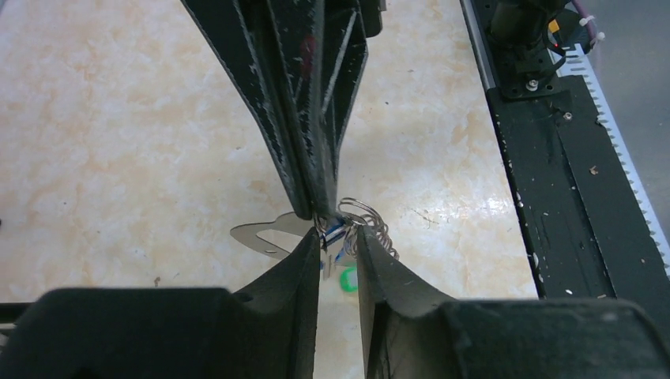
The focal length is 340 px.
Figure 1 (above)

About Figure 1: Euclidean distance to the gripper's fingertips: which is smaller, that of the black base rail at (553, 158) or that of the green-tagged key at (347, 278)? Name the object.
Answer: green-tagged key
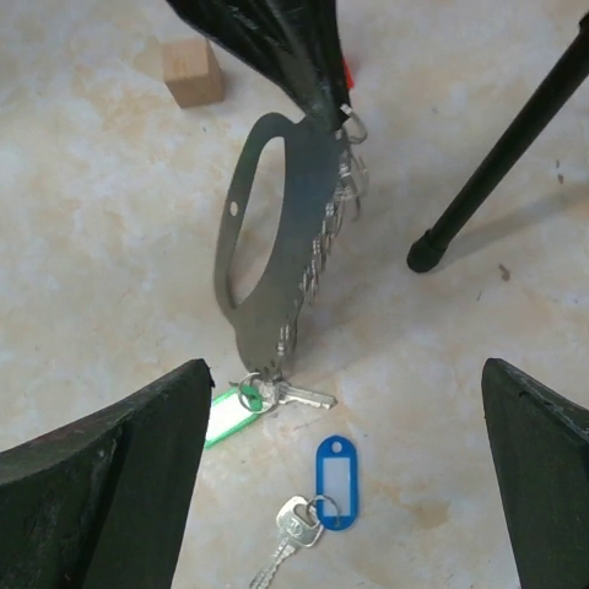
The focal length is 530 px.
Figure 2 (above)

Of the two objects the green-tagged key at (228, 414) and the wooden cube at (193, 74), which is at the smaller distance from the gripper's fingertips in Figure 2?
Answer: green-tagged key
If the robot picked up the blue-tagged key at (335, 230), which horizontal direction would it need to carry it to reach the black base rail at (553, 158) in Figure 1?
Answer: right
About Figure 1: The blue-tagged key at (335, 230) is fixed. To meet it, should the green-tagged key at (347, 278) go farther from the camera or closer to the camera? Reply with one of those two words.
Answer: closer
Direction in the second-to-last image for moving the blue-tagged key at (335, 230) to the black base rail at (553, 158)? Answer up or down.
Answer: up
